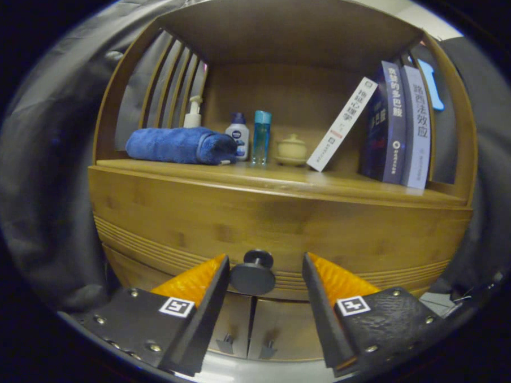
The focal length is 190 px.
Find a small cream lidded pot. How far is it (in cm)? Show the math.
Location: (291, 149)
Edge pixels: (277, 149), (306, 149)
Size in pixels = 306 - 277 = 29 px
Actual size ~ 6.5 cm
Depth = focal length * actual size / size in pixels = 190 * 6.5 / 29 = 42.6 cm
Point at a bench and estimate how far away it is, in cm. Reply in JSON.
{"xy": [299, 181], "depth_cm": 17.4}
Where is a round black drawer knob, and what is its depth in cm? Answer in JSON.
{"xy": [252, 273], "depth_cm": 12.1}
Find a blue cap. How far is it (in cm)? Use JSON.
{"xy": [239, 117], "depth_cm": 43.0}
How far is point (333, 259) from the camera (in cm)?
15.9
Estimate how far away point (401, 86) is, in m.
0.22
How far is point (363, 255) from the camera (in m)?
0.16
